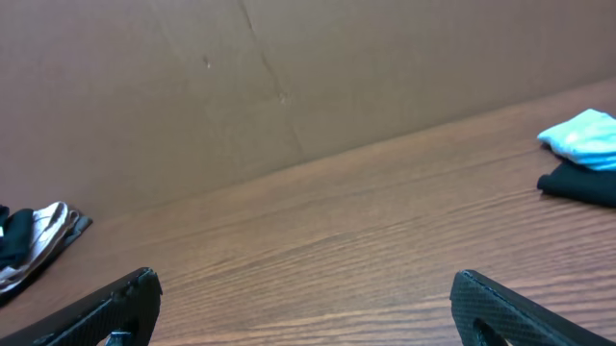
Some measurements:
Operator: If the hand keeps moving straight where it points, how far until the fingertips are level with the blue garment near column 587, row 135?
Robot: 27.6 cm
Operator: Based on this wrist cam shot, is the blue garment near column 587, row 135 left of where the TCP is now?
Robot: no
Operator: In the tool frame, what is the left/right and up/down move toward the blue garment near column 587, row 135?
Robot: right 32.6 cm, then down 3.9 cm
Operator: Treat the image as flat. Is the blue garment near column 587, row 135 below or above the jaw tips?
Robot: above
